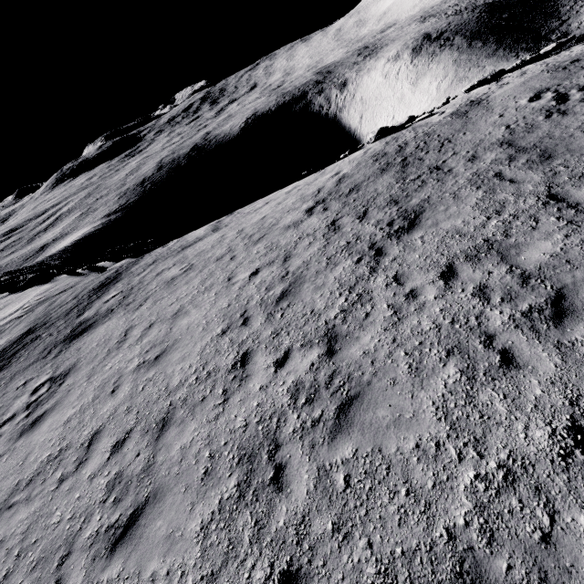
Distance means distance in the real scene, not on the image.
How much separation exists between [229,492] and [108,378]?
591 cm

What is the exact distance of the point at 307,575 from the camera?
368 centimetres

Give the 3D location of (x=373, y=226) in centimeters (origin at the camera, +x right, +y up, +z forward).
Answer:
(253, 202, 903)

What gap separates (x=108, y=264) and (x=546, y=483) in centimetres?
2484

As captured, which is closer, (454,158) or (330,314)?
(330,314)

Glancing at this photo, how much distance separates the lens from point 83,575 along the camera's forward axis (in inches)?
187

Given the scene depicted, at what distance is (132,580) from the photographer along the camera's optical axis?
4.42m

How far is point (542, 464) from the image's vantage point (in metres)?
3.58

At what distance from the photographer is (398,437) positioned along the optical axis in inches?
174

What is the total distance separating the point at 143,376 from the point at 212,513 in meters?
4.55

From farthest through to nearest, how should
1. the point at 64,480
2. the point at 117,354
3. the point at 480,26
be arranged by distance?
1. the point at 480,26
2. the point at 117,354
3. the point at 64,480

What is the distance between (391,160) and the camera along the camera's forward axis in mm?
12344

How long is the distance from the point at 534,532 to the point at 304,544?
2700 millimetres

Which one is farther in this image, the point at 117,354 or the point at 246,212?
the point at 246,212

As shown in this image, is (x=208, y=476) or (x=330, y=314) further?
(x=330, y=314)

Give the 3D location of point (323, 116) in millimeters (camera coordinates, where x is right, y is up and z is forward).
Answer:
(8618, 48087, 79938)

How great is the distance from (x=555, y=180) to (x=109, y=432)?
12.6 meters

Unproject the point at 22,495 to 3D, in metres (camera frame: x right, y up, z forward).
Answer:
(-6.08, -4.58, 6.59)

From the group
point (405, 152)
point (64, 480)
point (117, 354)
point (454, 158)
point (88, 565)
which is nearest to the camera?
point (88, 565)

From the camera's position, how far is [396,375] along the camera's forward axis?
5.17 meters

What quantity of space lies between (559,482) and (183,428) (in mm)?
6109

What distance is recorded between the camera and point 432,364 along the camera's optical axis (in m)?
5.05

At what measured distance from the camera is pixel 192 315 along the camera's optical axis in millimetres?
9430
